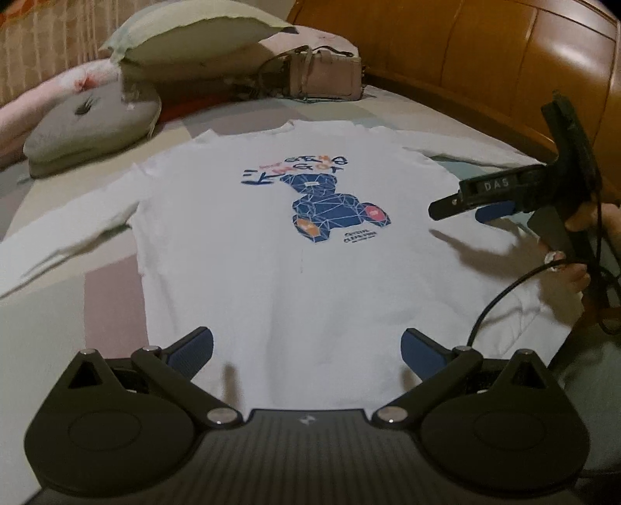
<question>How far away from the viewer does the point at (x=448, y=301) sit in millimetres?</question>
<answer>214 mm</answer>
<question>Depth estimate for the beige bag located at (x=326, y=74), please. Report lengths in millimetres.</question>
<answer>657 mm</answer>
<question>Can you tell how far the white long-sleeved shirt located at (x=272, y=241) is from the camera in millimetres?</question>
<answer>253 mm</answer>
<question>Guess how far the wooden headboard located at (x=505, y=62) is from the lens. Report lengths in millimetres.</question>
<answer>504 mm</answer>
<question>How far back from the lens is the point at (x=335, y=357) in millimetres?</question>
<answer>177 mm</answer>
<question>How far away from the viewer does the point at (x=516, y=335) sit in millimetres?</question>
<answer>189 mm</answer>
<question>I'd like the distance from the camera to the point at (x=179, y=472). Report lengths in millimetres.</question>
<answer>40 mm</answer>
